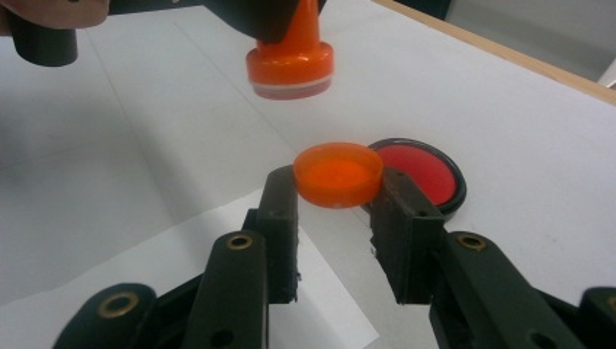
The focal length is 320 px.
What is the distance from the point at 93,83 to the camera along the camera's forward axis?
270mm

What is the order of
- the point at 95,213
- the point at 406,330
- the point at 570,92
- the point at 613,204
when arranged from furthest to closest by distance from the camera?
the point at 570,92 → the point at 613,204 → the point at 95,213 → the point at 406,330

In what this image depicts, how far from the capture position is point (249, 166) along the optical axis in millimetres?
210

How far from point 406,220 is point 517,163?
0.205 m

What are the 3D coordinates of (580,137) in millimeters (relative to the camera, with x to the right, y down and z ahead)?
(224, -30, 257)

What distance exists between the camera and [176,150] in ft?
0.713

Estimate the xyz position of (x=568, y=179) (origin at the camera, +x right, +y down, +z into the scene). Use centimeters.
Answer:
(18.3, 0.4, 21.9)

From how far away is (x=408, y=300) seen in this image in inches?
3.02

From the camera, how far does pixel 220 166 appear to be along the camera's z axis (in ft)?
0.684

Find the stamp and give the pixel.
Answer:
[291,66]

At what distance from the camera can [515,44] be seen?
4.588 ft

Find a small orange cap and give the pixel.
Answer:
(337,173)

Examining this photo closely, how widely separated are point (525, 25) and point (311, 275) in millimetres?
1661

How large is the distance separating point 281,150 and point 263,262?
16.5 centimetres

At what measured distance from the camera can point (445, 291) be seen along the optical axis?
6.8 centimetres

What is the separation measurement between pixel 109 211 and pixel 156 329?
146mm

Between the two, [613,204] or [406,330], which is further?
[613,204]

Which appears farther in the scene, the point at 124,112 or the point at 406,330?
the point at 124,112

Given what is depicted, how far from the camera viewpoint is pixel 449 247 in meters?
0.067
